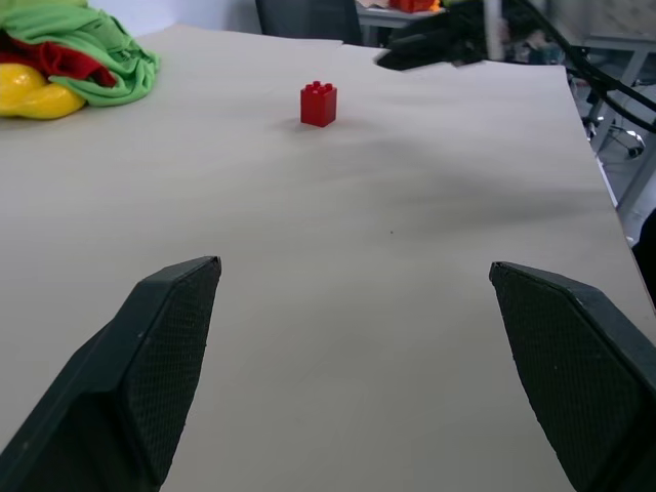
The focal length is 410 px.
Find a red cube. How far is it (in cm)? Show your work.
Position in the image: (318, 96)
Endpoints: (318, 81), (318, 125)
Size in the image = 125 - 81 = 44 px
Physical size ~ 4.8 cm
Distance = focal length * physical size / size in the image = 410 * 4.8 / 44 = 44.7 cm
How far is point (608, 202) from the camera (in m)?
0.35
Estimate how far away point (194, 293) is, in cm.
8.3
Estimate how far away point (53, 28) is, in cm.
46.1
